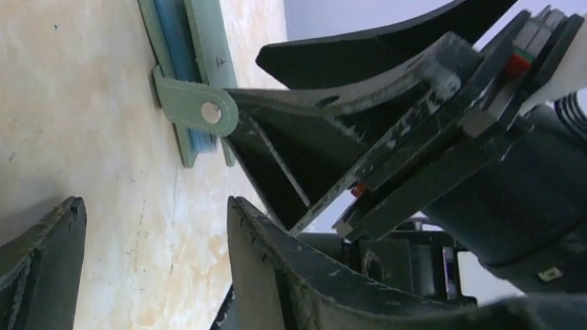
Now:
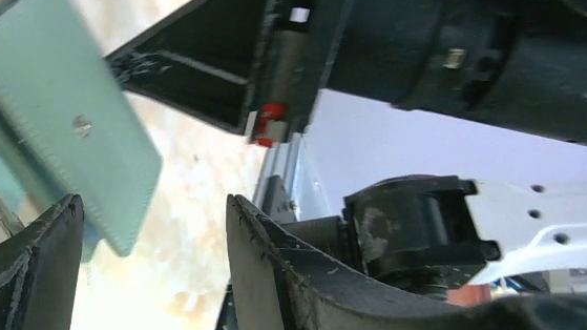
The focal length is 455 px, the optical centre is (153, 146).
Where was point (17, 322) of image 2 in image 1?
on the gripper
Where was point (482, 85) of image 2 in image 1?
moved
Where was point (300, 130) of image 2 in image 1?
moved
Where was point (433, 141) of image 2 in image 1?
hidden
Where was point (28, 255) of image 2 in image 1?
on the gripper
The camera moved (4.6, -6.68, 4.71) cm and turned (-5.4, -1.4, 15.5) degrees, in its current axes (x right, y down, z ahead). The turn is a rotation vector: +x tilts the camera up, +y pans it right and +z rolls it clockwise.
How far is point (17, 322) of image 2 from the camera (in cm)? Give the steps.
Same point in image 1: it moves with the camera, so can't triangulate
Depth ~ 7.8 cm
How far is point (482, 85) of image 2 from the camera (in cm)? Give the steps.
Same point in image 1: it moved, so can't triangulate
Depth ~ 16.5 cm
